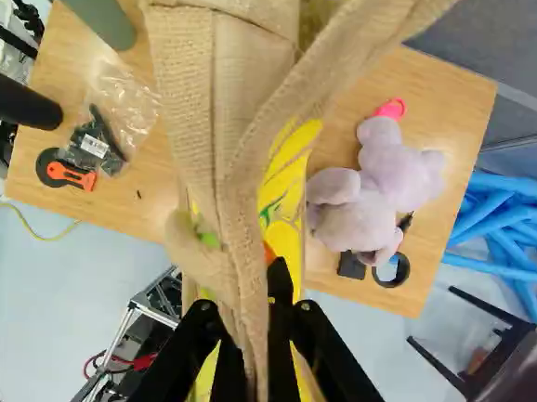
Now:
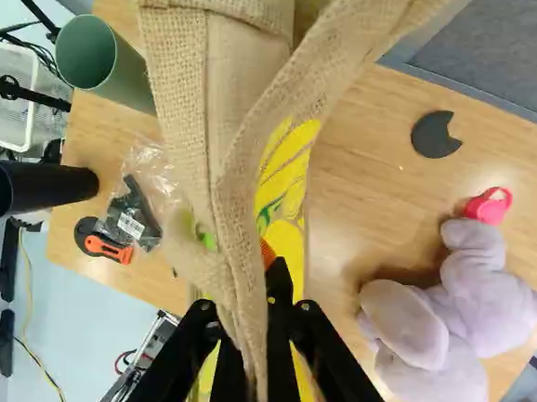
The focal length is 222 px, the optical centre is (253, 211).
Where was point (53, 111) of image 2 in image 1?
[20, 57]
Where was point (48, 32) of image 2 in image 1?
[16, 6]
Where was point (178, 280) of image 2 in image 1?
[142, 202]
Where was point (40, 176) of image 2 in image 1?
[10, 85]
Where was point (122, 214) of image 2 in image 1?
[86, 136]
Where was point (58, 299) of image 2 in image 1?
[6, 304]
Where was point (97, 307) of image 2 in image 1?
[52, 309]
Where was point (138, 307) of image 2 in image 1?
[100, 303]
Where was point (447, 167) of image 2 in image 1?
[355, 86]
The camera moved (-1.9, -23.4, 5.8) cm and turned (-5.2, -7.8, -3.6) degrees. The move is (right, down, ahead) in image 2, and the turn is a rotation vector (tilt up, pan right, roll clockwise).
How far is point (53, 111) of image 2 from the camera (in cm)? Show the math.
In image 1: (20, 57)
Lens distortion: too large to triangulate
Depth by eye ≈ 49.1 cm
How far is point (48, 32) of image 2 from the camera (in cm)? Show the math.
In image 1: (16, 6)
Lens distortion: too large to triangulate
Depth by eye ≈ 62.8 cm
